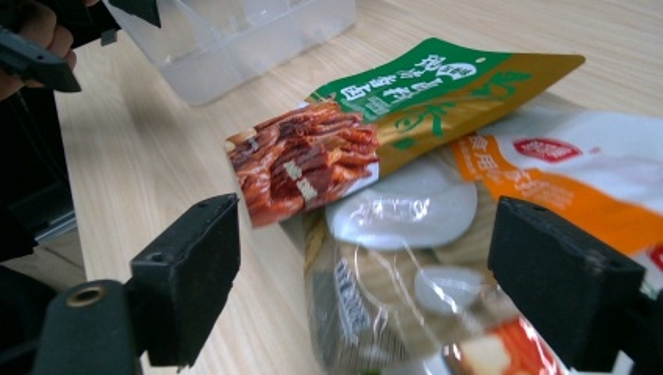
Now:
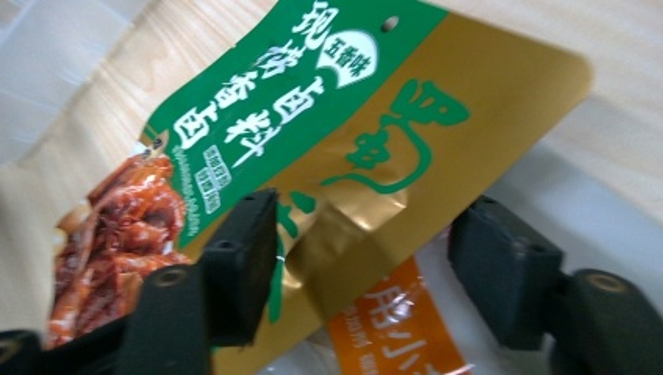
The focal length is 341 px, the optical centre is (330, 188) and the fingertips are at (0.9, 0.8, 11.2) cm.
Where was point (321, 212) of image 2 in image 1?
[459, 105]
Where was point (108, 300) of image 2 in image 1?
[303, 151]
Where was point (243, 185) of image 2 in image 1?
[403, 105]
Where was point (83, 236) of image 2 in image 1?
[266, 135]
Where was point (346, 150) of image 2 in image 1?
[465, 93]
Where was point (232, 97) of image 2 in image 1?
[380, 83]
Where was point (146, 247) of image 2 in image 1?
[329, 131]
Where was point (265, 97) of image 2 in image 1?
[404, 84]
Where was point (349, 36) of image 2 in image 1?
[456, 64]
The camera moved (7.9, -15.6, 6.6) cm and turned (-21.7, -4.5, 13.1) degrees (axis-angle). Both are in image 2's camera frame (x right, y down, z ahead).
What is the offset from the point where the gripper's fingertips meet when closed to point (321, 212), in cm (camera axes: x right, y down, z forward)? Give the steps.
Match in image 1: (459, 105)
Lens distortion: small
With the camera's turn undone = (459, 105) rotated by (21.7, 4.5, -13.1) degrees = (477, -101)
Disparity in y = -101 − 212 = -313 px
Pixels from centre = -101 − 188 = -289 px
Depth = (focal length × move down − pixels from centre × move ahead) / disparity = (341 × (-15.6) − (-289) × 6.6) / (-313) = (-5319.6 − (-1907.4)) / (-313) = -3412.2 / (-313) = 10.9 cm
Right of the camera = (x − centre x) × depth / focal length = (321 − 330) × 10.9 / 341 = -0.3 cm
Down from the camera = (y − centre y) × depth / focal length = (212 − 188) × 10.9 / 341 = 0.8 cm
From the fingertips = (right, down, depth) − fingertips = (-0.3, 0.8, 10.9) − (0.9, 0.8, 11.2) = (-1.2, 0.0, -0.3) cm
Is that point where the fingertips would close? yes
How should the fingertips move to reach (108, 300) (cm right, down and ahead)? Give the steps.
Match in image 1: (303, 151)
Lens distortion: small
With the camera's turn undone = (303, 151) rotated by (21.7, 4.5, -13.1) degrees = (304, 14)
Disparity in y = 14 − 300 = -286 px
Pixels from centre = 14 − 188 = -174 px
Depth = (focal length × move down − pixels from centre × move ahead) / disparity = (341 × (-15.6) − (-174) × 6.6) / (-286) = (-5319.6 − (-1148.4)) / (-286) = -4171.2 / (-286) = 14.6 cm
Right of the camera = (x − centre x) × depth / focal length = (108 − 330) × 14.6 / 341 = -9.5 cm
Down from the camera = (y − centre y) × depth / focal length = (300 − 188) × 14.6 / 341 = 4.8 cm
From the fingertips = (right, down, depth) − fingertips = (-9.5, 4.8, 14.6) − (0.9, 0.8, 11.2) = (-10.4, 4.0, 3.4) cm
Is that point where the fingertips would close? no
